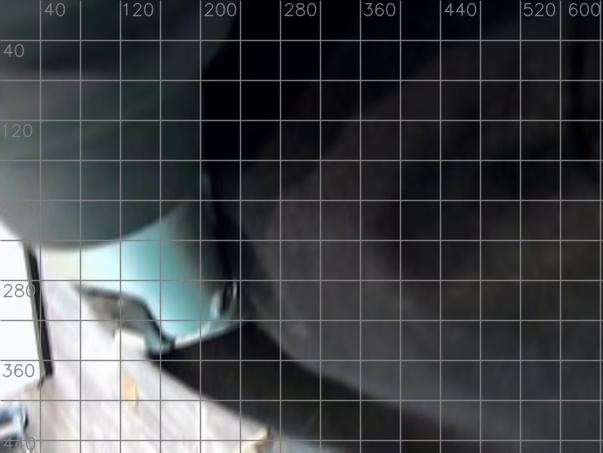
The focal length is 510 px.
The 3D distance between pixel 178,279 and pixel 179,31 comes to 0.05 metres.
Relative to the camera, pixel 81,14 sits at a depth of 0.06 metres.
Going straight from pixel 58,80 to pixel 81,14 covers 0.01 metres.
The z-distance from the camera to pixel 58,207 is 0.09 metres.
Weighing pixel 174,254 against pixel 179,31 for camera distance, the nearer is pixel 179,31.
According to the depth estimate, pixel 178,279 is 0.10 metres from the camera.
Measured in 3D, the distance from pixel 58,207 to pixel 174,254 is 0.02 metres.
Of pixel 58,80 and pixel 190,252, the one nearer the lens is pixel 58,80.
